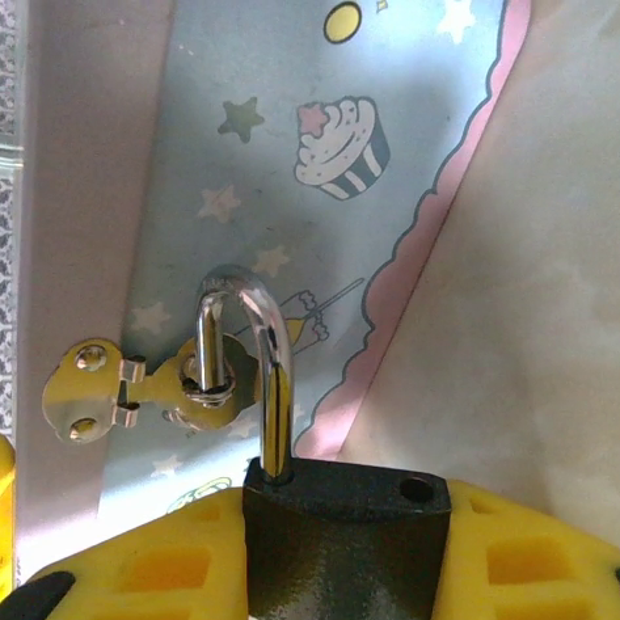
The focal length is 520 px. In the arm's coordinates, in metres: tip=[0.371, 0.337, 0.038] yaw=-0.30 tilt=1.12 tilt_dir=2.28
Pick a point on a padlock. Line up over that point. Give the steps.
Padlock: at (346, 538)
Spot straight below the gripper: (438, 493)
Offset right in the image ≈ 0.016 m, after correcting for the viewing angle (in raw pixels, the point is left of the landing spot)
Offset up in the image ≈ 0.003 m
Image right, in the arm's axes = (cos(yaw), sin(yaw)) = (cos(-0.30), sin(-0.30)) = (0.955, -0.296)
Image up, in the arm's axes = (-sin(yaw), cos(yaw)) = (0.296, 0.955)
Move = offset right × image right + offset up × image up = 0.016 × (0.955, -0.296) + 0.003 × (0.296, 0.955) = (0.016, -0.002) m
New position = tip + move = (0.371, 0.337) + (0.016, -0.002) = (0.387, 0.335) m
Distance to move = √(0.016² + (-0.002)²) = 0.016 m
Lined up to begin with (within 0.02 m)? 0.016 < 0.02, so yes
